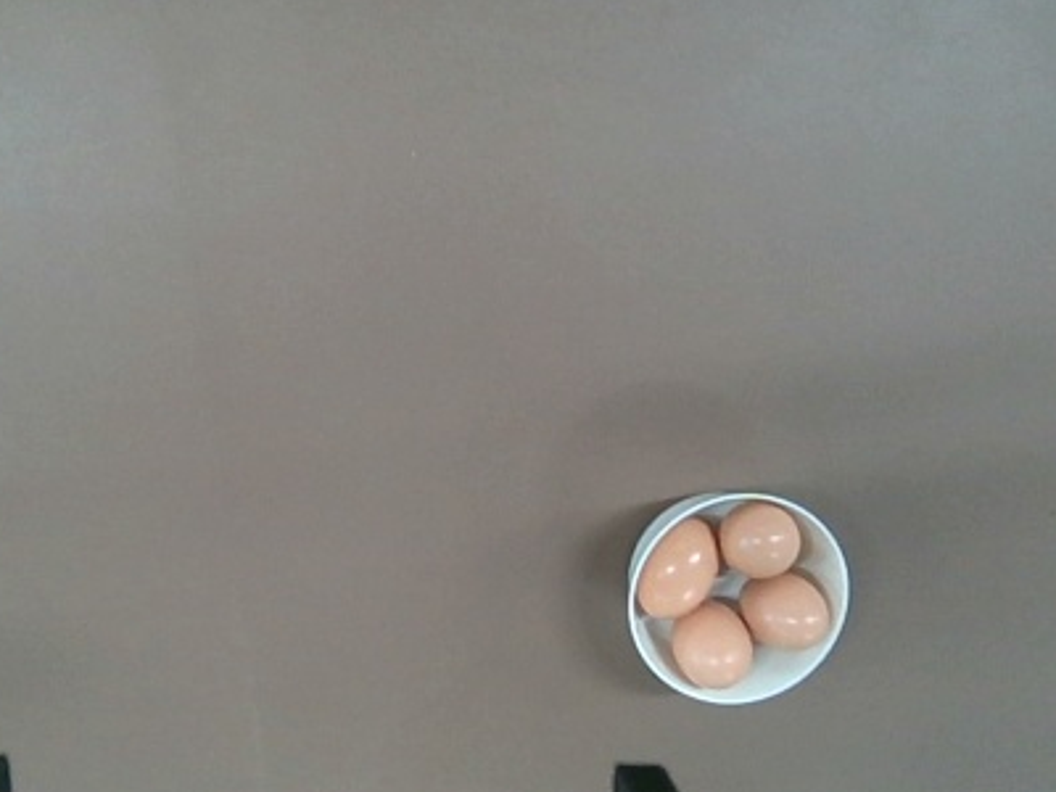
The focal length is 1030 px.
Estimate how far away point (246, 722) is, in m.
0.598
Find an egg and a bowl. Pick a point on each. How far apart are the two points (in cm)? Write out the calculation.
Egg: at (679, 574), depth ≈ 54.1 cm
Bowl: at (780, 671), depth ≈ 55.7 cm
Gap in the image plane ≈ 8.2 cm
Depth gap = 55.7 - 54.1 = 1.6 cm
Distance = √(gap in the image plane² + depth gap²) = √(8.2² + 1.6²) = 8.4 cm
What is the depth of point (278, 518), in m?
0.575
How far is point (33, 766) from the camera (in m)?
0.600
